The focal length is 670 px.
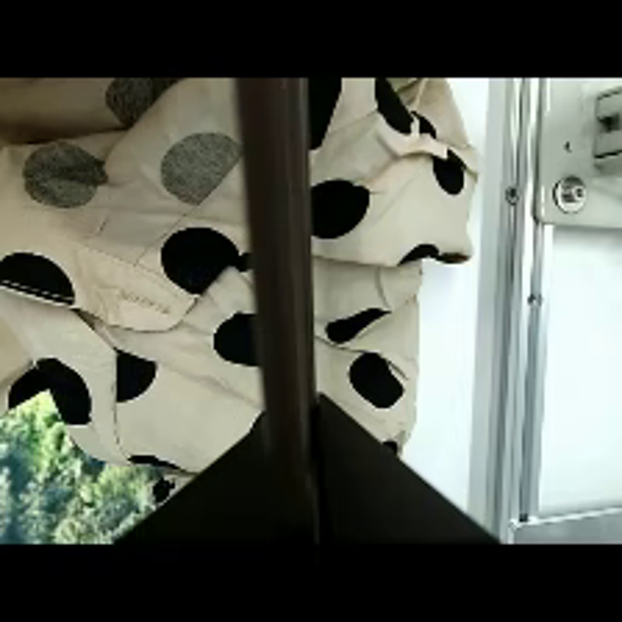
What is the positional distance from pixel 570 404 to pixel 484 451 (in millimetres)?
61

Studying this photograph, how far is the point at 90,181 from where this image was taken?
23.3 centimetres

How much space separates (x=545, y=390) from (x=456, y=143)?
0.493 feet

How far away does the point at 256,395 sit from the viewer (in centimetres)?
26.3

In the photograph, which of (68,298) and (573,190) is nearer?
(68,298)

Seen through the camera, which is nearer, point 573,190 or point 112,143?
point 112,143

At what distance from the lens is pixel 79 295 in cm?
23.9

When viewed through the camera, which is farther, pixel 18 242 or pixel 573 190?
pixel 573 190

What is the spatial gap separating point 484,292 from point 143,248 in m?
0.189

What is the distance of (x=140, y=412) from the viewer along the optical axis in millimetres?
254

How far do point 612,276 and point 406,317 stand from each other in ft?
0.488

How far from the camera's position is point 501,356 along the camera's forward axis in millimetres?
350

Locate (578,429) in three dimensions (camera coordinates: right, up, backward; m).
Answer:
(0.162, -0.060, -0.373)

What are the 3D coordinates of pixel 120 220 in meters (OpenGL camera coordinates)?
(-0.059, 0.035, -0.232)

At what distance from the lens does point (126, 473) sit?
27.7 cm

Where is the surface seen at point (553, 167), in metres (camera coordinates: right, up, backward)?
(0.136, 0.079, -0.343)

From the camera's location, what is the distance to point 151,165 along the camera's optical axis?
21.9 centimetres

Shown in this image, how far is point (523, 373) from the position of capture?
1.159 feet

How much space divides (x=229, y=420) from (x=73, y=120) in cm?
12.3

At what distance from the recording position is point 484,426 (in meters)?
0.351

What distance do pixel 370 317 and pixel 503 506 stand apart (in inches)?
5.53
